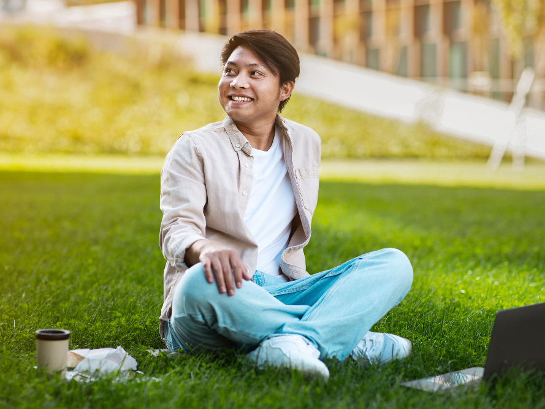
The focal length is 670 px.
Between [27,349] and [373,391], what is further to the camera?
[27,349]

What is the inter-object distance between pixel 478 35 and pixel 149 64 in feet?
42.2

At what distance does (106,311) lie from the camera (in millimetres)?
3609

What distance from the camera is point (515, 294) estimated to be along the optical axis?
4.13m

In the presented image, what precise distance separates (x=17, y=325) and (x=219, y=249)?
146 cm

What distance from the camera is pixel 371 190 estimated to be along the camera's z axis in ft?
35.5

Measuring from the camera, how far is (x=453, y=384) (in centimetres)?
249

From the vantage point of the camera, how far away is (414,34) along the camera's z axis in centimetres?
3040

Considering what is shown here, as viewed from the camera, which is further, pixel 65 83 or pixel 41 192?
pixel 65 83

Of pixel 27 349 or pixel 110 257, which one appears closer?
pixel 27 349

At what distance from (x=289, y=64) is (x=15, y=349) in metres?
1.71

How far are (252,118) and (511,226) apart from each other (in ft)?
16.6

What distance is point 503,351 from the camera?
238cm

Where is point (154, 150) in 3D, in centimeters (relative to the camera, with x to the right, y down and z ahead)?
(-360, -165, 2051)

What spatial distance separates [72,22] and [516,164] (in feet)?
64.3

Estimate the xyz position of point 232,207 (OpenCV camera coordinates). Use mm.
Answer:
(-166, 13, 2746)

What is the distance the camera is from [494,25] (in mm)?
26931

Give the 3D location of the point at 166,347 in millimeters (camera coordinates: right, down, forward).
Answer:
(-486, 657, 3066)

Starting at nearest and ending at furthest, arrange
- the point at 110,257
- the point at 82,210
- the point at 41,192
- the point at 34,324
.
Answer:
the point at 34,324 < the point at 110,257 < the point at 82,210 < the point at 41,192

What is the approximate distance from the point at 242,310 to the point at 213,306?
11 cm

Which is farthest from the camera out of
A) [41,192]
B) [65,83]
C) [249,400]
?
[65,83]

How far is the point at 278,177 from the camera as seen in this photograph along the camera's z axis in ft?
9.94

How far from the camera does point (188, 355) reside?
272 cm
